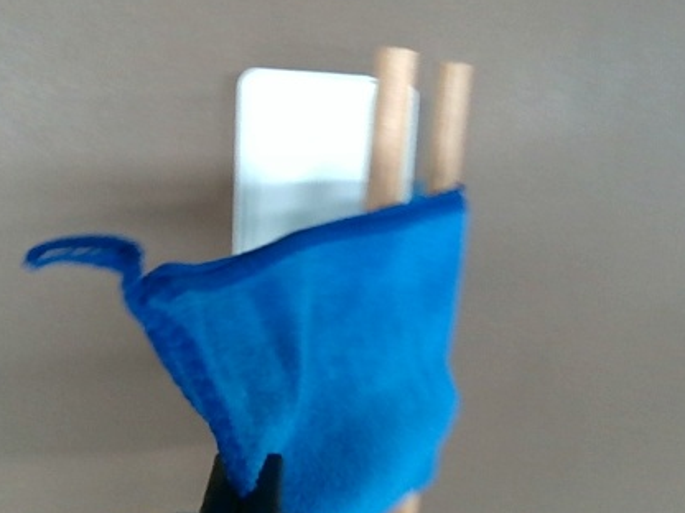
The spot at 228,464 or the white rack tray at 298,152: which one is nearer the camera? That would be the spot at 228,464.
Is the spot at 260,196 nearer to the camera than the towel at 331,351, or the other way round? That would be the towel at 331,351.
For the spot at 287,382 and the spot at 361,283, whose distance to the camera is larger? The spot at 361,283 sits farther back.
